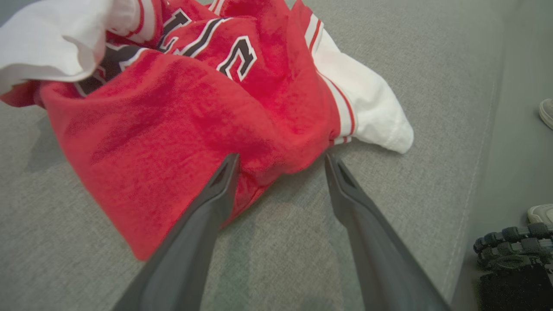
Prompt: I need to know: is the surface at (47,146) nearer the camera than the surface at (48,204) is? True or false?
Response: false

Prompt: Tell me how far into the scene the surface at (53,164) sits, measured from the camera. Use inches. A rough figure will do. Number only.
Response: 5

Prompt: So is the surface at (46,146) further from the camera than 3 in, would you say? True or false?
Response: true

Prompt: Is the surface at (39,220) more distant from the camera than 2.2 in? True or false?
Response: true

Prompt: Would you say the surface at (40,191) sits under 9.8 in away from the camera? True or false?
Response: true

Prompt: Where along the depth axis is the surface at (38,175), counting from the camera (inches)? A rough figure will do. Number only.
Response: 5

